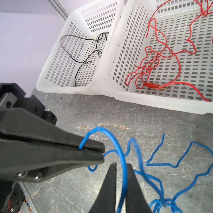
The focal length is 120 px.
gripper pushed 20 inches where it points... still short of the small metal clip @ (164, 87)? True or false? false
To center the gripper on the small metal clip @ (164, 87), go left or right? right
